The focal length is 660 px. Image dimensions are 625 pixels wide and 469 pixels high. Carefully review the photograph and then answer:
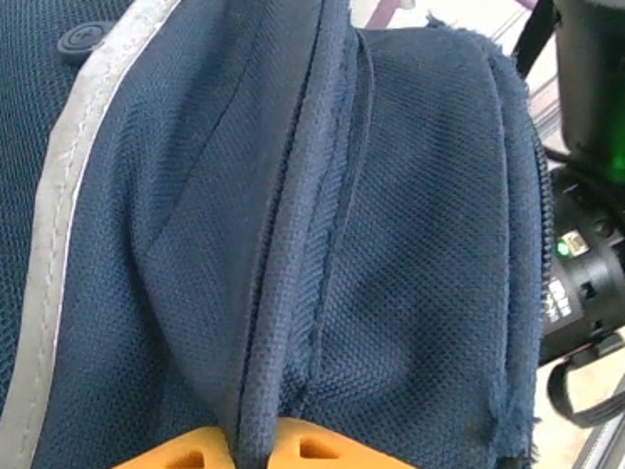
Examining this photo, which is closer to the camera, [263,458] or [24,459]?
[263,458]

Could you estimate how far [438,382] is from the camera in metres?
0.100

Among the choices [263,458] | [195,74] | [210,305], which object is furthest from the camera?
[195,74]

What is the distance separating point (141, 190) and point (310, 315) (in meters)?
0.040

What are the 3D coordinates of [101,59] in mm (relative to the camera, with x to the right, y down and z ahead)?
(-42, -35, 125)

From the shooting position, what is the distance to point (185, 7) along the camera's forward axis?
13.5cm

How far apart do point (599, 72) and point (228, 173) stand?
4.28 inches

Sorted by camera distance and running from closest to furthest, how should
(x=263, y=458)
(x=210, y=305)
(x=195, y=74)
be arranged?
(x=263, y=458)
(x=210, y=305)
(x=195, y=74)

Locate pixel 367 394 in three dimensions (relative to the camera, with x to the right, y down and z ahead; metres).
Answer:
(0.008, 0.024, 0.100)

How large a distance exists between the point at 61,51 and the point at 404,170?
8.9 cm

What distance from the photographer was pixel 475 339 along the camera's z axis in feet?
0.333

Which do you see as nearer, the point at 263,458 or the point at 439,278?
the point at 263,458

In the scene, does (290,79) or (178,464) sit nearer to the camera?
(178,464)

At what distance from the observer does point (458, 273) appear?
107 mm

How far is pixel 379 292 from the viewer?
0.108 meters

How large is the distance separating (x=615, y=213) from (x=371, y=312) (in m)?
0.126

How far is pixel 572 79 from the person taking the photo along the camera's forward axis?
7.19 inches

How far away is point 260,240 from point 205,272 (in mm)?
18

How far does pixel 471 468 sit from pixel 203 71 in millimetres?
86

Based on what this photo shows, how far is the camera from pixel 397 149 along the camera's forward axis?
0.394 feet

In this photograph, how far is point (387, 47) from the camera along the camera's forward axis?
0.136 meters

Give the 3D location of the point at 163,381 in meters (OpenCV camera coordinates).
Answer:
(-0.025, 0.025, 0.110)

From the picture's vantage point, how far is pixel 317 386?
0.098 m
